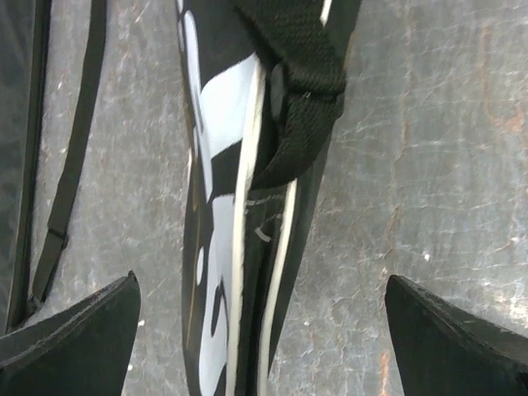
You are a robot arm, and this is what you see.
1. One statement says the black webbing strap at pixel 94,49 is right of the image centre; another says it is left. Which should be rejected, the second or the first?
The first
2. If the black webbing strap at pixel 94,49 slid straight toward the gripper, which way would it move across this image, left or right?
Right
